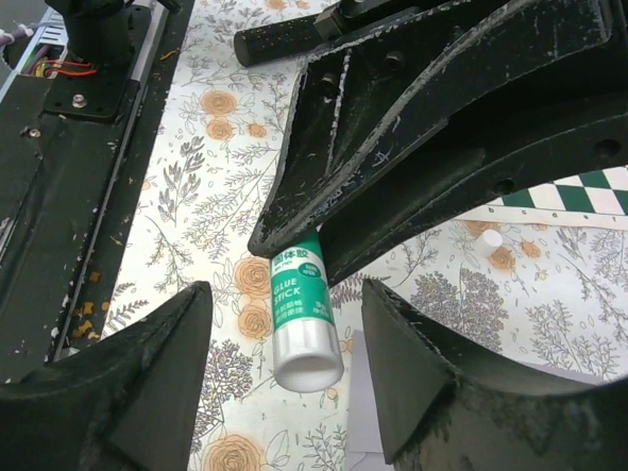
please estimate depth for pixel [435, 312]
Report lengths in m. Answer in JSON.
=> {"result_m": 0.409}
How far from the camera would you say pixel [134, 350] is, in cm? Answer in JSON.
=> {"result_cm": 8.6}
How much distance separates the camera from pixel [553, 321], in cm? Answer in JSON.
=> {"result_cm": 42.9}
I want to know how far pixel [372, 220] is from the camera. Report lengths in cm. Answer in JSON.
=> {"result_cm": 16.8}
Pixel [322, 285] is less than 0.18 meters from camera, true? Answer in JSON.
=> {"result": true}
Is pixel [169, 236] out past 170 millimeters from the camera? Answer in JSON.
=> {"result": true}
